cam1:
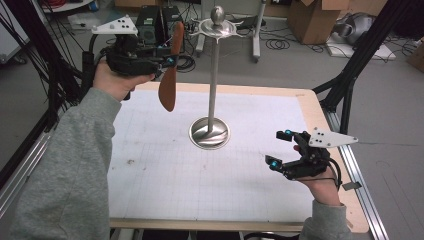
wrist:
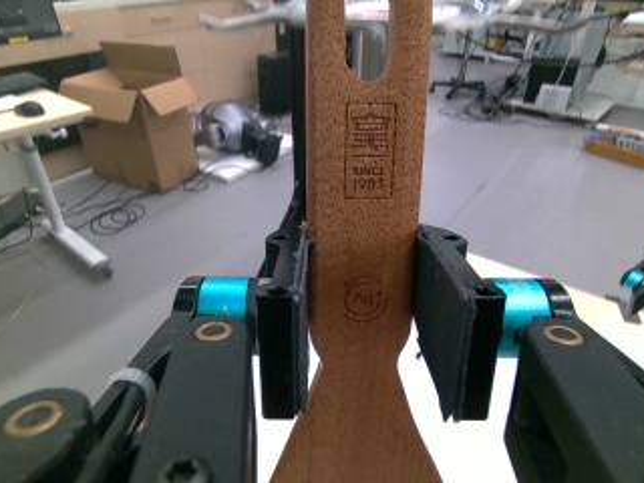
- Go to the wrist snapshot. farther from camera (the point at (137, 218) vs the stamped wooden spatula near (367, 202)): The point at (137, 218).
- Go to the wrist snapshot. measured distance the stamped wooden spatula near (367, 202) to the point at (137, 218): 84 inches.
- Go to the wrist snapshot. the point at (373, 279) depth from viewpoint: 4 inches.
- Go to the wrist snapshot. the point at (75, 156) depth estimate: 94 inches.
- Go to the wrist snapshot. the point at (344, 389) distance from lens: 4 inches.
